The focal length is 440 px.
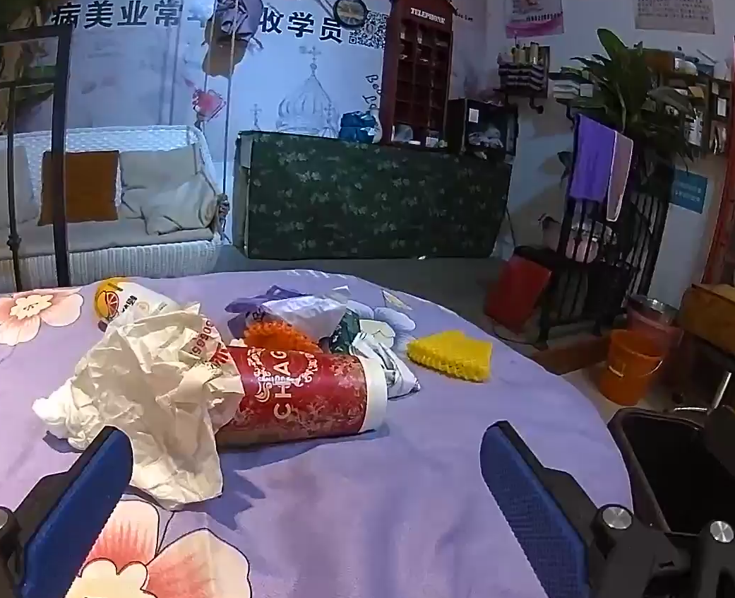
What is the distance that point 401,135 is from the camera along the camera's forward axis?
116.01 inches

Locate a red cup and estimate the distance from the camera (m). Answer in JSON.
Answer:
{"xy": [306, 396], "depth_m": 0.311}

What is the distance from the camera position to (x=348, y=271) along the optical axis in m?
2.452

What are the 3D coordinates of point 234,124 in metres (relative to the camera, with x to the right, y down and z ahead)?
(-0.827, -1.129, 2.529)

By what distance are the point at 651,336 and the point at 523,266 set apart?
29.61 inches

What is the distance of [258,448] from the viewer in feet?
1.028

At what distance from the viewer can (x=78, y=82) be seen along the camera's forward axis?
1954 millimetres

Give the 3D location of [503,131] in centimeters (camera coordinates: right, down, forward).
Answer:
(108.5, -128.0, 308.3)

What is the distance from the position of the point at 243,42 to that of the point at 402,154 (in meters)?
1.240

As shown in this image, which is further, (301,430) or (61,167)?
(61,167)

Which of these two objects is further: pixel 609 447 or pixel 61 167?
pixel 61 167

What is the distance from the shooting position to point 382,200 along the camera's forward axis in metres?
2.685

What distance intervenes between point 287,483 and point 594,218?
183.8cm

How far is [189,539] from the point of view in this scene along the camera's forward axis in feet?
0.713

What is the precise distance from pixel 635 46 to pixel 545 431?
9.215 feet

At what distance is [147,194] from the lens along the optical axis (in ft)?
5.444

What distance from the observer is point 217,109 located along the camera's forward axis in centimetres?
244.4

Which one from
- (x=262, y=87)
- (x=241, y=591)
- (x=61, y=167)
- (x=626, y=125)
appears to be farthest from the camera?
(x=262, y=87)
